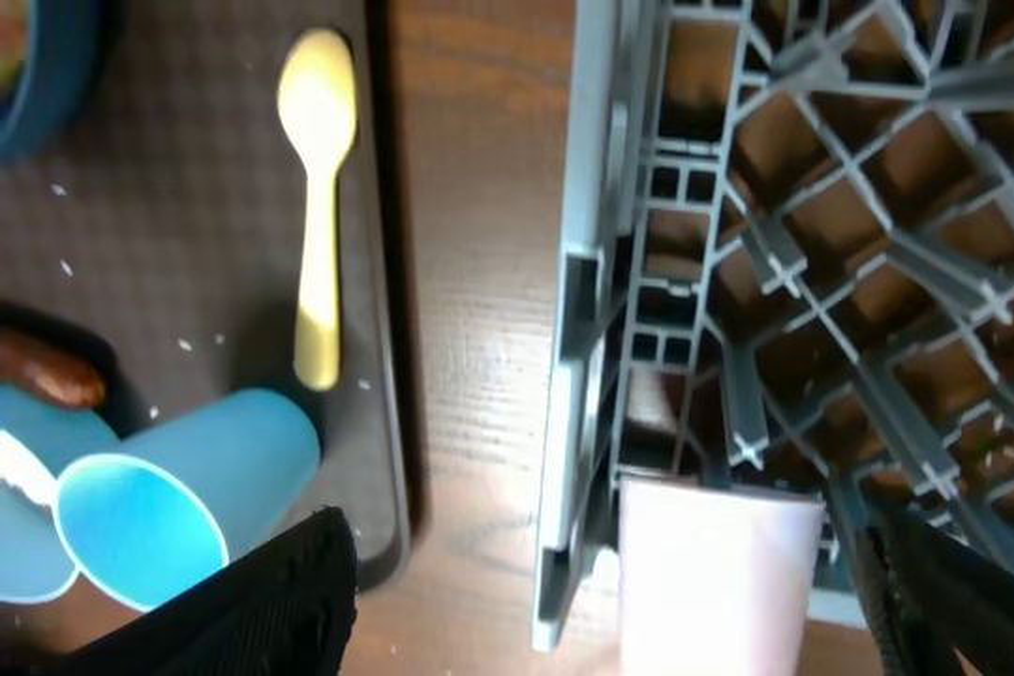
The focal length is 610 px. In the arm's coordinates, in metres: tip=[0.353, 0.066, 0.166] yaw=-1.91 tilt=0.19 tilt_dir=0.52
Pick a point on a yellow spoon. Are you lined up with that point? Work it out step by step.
Yellow spoon: pixel (320, 113)
Where the gripper would land: (655, 299)
Gap right in the image: about -0.140 m
Gap up in the image: about 0.073 m
Image right, in the arm's axes = (cos(yaw), sin(yaw)) = (cos(-1.91), sin(-1.91)) = (-0.333, -0.943)
Image up, in the arm's axes = (-sin(yaw), cos(yaw)) = (0.943, -0.333)
Move = gap right * image right + gap up * image up = -0.140 * (-0.333, -0.943) + 0.073 * (0.943, -0.333) = (0.115, 0.108) m
New position = tip + move = (0.353, 0.066) + (0.115, 0.108) = (0.468, 0.174) m
Distance to move = sqrt(0.115^2 + 0.108^2) = 0.158 m
Lined up (within 0.02 m)? 0.158 >= 0.02, so no
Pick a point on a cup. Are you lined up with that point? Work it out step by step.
Cup: pixel (126, 522)
Where the gripper would land: (655, 299)
Gap right in the image: about -0.222 m
Gap up in the image: about -0.097 m
Image right, in the arm's axes = (cos(yaw), sin(yaw)) = (cos(-1.91), sin(-1.91)) = (-0.333, -0.943)
Image up, in the arm's axes = (-sin(yaw), cos(yaw)) = (0.943, -0.333)
Move = gap right * image right + gap up * image up = -0.222 * (-0.333, -0.943) + (-0.097) * (0.943, -0.333) = (-0.018, 0.242) m
New position = tip + move = (0.353, 0.066) + (-0.018, 0.242) = (0.335, 0.308) m
Distance to move = sqrt((-0.018)^2 + 0.242^2) = 0.243 m
Lined up (within 0.02 m)? 0.243 >= 0.02, so no
